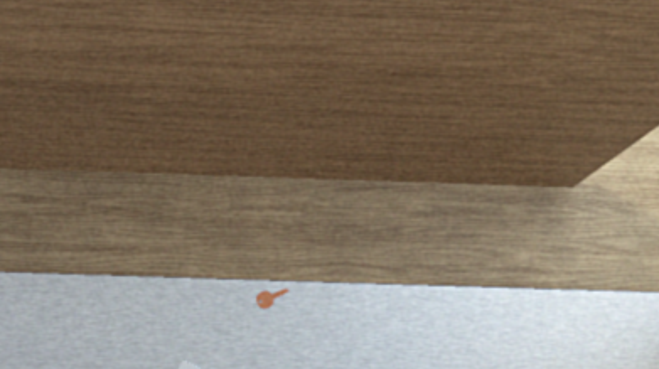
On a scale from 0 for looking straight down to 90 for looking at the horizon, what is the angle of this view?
Around 12 deg
